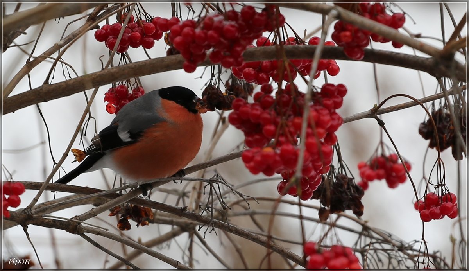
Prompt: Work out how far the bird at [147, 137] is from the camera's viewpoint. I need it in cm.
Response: roughly 61.7 cm

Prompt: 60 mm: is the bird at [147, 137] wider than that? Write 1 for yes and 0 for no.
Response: 1

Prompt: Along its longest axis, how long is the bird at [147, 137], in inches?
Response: roughly 5.8 in

